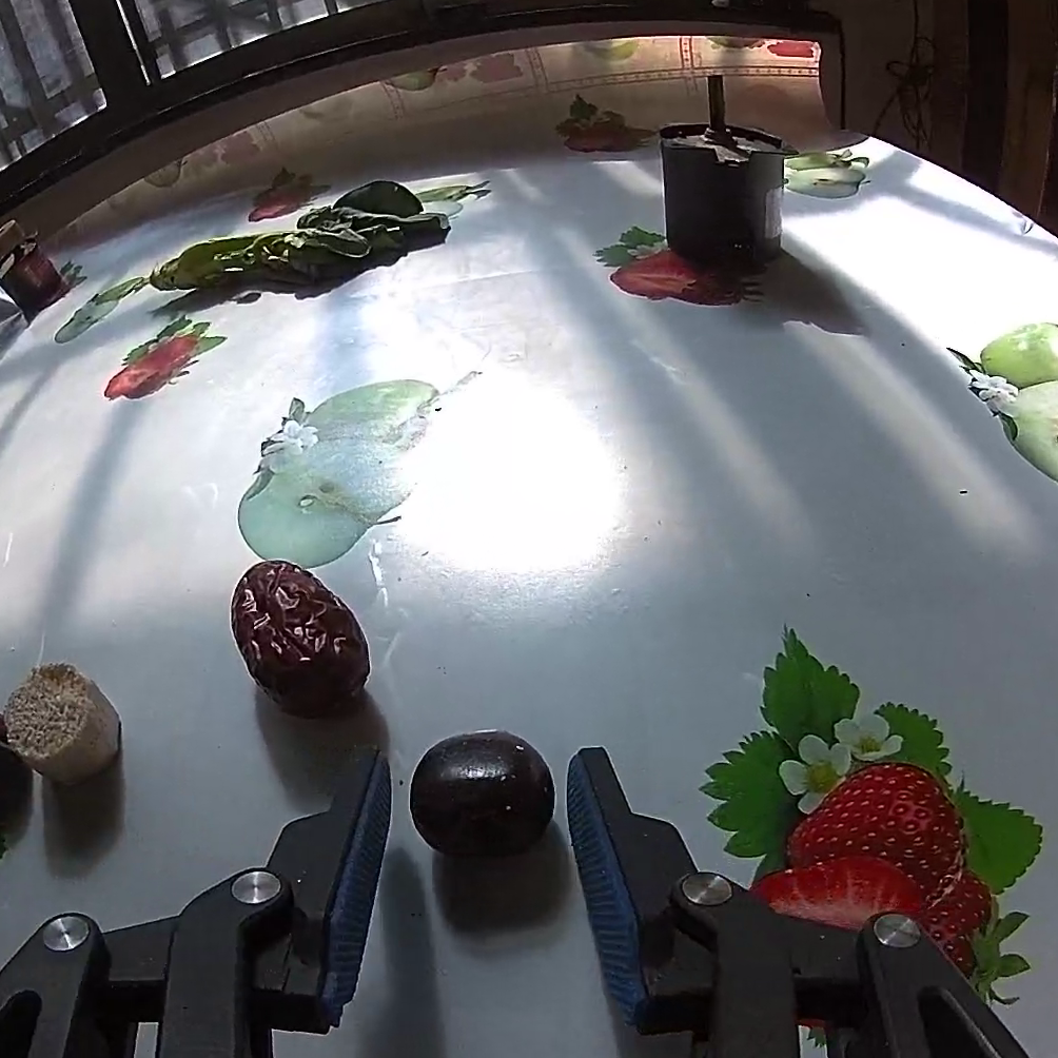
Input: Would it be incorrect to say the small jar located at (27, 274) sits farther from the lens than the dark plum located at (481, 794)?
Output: no
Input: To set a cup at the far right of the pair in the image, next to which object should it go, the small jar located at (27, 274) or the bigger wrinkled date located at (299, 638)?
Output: the bigger wrinkled date
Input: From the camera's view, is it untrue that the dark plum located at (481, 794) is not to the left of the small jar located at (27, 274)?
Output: no
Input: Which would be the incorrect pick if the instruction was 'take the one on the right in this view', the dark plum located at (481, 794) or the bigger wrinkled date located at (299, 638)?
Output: the bigger wrinkled date
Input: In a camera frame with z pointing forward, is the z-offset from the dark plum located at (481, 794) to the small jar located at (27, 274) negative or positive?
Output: positive
